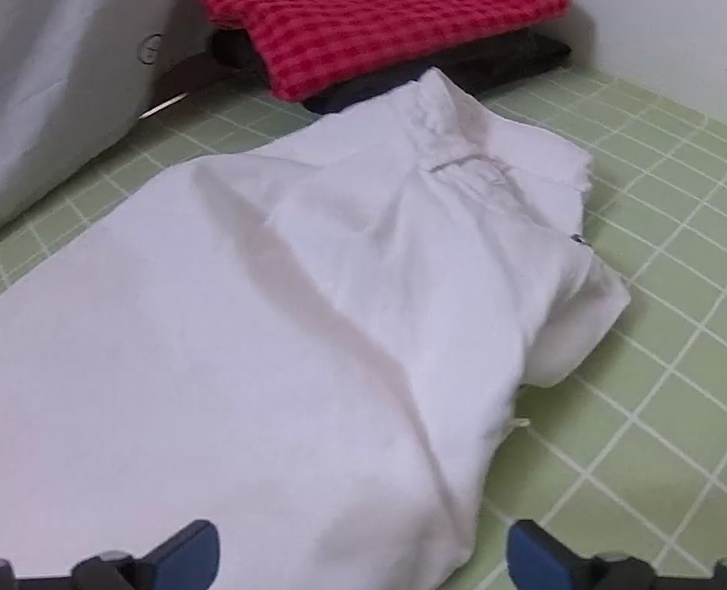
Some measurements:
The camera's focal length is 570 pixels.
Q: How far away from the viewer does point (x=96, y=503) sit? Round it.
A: 0.21 m
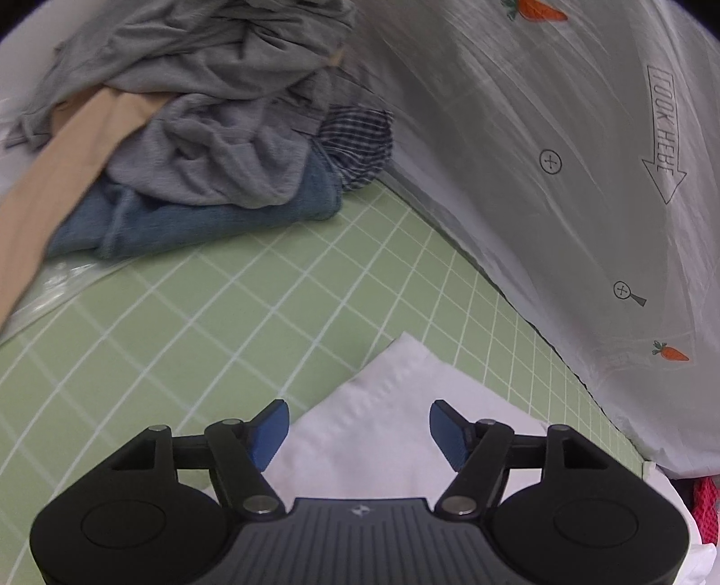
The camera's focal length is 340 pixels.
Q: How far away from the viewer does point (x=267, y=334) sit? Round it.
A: 0.22 m
